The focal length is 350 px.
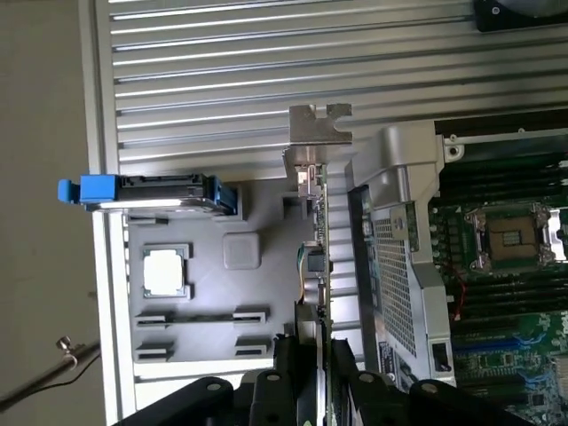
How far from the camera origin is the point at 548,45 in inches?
16.89

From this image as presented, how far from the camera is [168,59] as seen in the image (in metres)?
0.429

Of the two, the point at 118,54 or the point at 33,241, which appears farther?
the point at 33,241

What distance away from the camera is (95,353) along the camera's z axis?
616 millimetres

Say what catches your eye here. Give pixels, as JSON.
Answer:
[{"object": "gpu", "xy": [318, 221]}]

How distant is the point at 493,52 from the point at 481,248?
24.6 centimetres

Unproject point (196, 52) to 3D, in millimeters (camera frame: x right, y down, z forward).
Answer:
(-107, -203, 429)

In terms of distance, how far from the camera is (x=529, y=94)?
426 millimetres

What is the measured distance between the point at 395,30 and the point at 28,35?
148.0cm

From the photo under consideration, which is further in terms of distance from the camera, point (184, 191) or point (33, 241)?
point (33, 241)

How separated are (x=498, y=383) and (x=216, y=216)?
36.5 centimetres

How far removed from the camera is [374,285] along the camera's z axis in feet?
1.255

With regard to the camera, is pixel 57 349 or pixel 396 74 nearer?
pixel 396 74

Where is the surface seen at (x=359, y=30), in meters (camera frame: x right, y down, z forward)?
(0.095, -0.231, 0.430)

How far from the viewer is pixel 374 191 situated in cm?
33.7

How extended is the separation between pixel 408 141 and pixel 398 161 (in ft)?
0.051

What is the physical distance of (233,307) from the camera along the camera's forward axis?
407 mm

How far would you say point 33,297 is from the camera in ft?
4.125
